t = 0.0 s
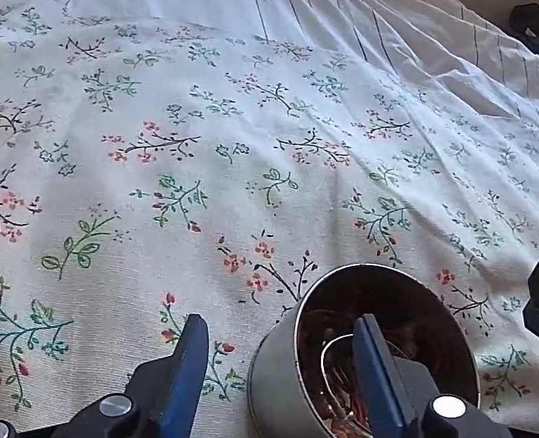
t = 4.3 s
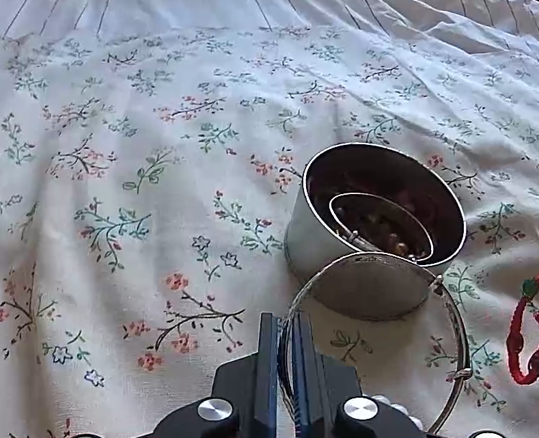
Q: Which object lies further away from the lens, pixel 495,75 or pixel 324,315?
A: Pixel 495,75.
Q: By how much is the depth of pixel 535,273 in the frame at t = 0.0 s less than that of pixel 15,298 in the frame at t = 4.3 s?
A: 97 mm.
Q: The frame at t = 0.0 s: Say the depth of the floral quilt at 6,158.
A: 207 mm.
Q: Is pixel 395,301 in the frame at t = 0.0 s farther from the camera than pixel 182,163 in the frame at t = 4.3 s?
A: No.
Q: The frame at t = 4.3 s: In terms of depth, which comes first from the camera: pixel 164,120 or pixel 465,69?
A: Pixel 164,120.
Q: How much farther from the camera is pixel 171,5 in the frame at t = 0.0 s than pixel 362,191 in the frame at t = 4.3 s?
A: 179 mm.
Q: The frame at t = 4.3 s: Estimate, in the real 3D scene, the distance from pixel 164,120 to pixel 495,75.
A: 405 mm.
